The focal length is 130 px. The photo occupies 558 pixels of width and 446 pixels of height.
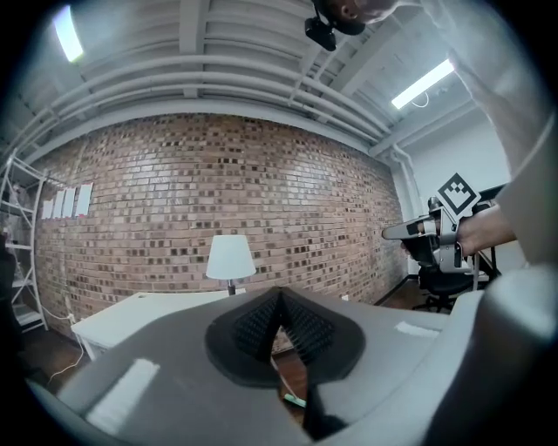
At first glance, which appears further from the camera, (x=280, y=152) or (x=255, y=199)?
(x=280, y=152)

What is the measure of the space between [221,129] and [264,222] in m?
0.990

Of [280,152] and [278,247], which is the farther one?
[280,152]

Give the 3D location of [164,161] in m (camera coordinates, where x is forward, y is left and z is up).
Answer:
(0.819, 0.936, 0.496)

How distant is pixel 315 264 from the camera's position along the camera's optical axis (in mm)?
1146

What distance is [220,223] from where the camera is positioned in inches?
36.18

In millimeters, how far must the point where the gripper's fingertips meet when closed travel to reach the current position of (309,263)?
1095

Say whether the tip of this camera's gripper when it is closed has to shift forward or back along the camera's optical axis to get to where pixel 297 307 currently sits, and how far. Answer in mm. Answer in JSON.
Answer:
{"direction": "back", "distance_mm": 29}

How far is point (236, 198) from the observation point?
994mm

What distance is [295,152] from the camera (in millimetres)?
1295

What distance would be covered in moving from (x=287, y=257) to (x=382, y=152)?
8.829ft

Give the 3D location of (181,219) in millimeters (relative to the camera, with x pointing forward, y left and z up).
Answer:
(822, 696, 15)

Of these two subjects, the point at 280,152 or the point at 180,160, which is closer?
the point at 180,160

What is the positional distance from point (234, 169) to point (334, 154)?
50.94 inches

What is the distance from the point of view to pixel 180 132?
89.7cm

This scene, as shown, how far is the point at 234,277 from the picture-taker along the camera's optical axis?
1.501 ft

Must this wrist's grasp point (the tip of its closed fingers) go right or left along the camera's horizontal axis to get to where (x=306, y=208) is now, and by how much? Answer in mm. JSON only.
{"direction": "right", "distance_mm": 252}

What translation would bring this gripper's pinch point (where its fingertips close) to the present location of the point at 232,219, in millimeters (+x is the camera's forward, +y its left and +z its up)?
(845, 355, 69)

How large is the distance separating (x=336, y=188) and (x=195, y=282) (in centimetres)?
162.5

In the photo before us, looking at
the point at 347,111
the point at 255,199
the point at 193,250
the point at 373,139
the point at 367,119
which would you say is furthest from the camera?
the point at 373,139

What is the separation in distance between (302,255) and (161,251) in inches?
43.46

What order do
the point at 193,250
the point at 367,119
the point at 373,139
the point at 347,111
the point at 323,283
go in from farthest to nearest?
the point at 373,139 > the point at 367,119 > the point at 347,111 > the point at 323,283 > the point at 193,250

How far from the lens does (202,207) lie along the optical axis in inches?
35.03

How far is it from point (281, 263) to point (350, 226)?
3.080ft

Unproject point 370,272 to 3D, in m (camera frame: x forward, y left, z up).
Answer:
(1.421, -1.165, -0.643)

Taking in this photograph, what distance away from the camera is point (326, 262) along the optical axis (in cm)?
119.4

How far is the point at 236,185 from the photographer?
1010 mm
